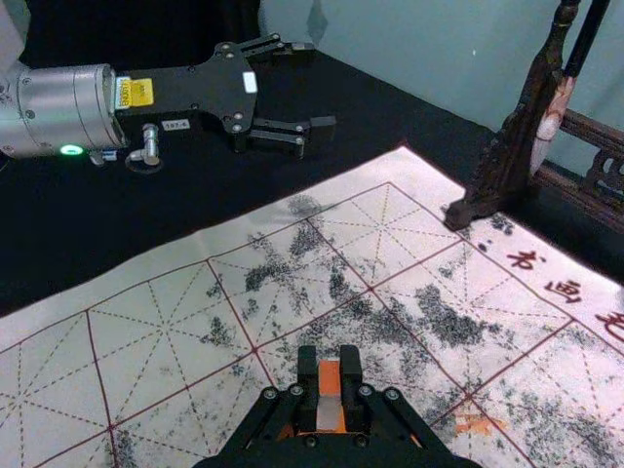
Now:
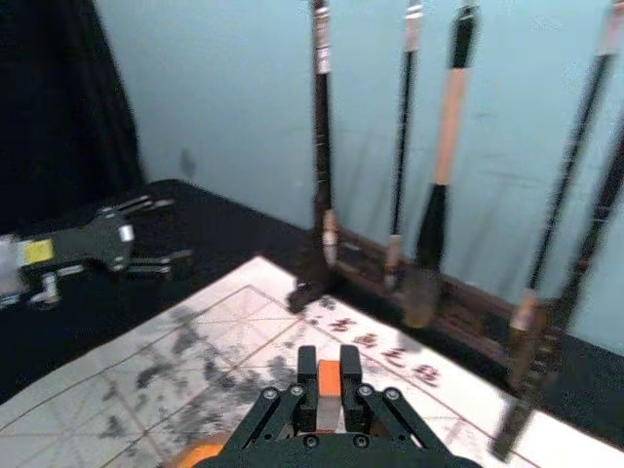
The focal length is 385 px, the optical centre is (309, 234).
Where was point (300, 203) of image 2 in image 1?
[467, 79]
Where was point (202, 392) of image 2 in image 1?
[326, 313]
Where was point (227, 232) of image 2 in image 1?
[361, 111]
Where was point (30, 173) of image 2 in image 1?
[144, 20]
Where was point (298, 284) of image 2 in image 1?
[469, 191]
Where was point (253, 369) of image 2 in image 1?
[396, 296]
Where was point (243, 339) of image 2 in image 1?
[382, 253]
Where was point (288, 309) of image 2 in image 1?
[444, 224]
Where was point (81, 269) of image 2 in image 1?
[188, 126]
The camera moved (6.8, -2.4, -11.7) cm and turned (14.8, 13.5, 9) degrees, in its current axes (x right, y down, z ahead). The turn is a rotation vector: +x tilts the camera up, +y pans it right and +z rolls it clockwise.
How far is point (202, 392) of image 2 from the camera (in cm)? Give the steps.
Same point in image 1: (326, 313)
Lens distortion: small
With the camera's turn undone = (326, 313) rotated by (-14.8, -13.5, -9) degrees = (254, 431)
Parallax in x = 254 - 202 = 52 px
Pixels from centre = 254 - 309 = -55 px
Depth = (focal length × move right - pixels from centre × move ahead) / parallax = (385 × 6.8 - (-55) × (-11.7)) / 52 = (2618 - 643.5) / 52 = 1974.5 / 52 = 38.0 cm
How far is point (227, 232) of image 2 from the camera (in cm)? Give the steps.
Same point in image 1: (361, 111)
Lens distortion: small
With the camera's turn undone = (361, 111) rotated by (-14.8, -13.5, -9) degrees = (258, 215)
Parallax in x = 258 - 227 = 31 px
Pixels from centre = 258 - 309 = -51 px
Depth = (focal length × move right - pixels from centre × move ahead) / parallax = (385 × 6.8 - (-51) × (-11.7)) / 31 = (2618 - 596.7) / 31 = 2021.3 / 31 = 65.2 cm
